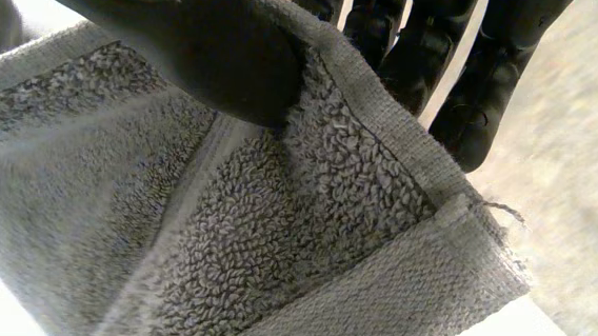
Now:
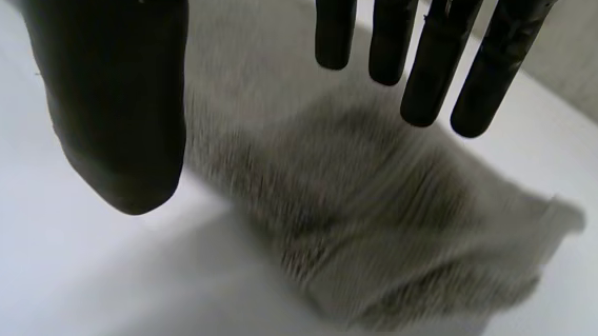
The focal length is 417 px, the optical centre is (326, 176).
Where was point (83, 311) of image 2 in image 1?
out of view
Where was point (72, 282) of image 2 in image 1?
out of view
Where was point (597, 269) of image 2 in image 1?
out of view
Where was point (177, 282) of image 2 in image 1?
out of view
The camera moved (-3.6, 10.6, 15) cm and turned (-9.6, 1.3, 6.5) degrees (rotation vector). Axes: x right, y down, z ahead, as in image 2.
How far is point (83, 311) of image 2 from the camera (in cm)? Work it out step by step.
In image 1: out of view, so can't triangulate
Depth ≈ 12.8 cm
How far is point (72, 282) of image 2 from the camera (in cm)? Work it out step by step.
In image 1: out of view, so can't triangulate
Depth ≈ 13.2 cm
